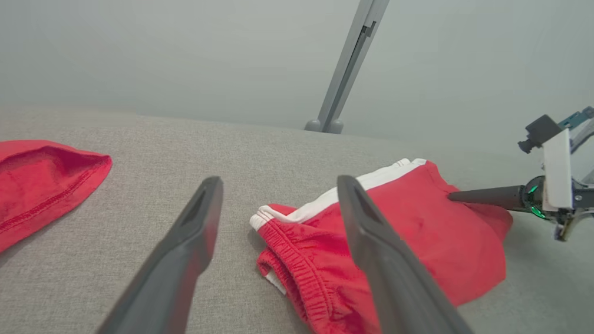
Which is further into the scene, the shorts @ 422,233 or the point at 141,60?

point at 141,60

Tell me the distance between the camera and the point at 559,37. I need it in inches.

30.4

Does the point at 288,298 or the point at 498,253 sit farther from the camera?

point at 498,253

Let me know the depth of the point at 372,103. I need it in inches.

31.5

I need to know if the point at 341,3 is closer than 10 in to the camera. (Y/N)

N.

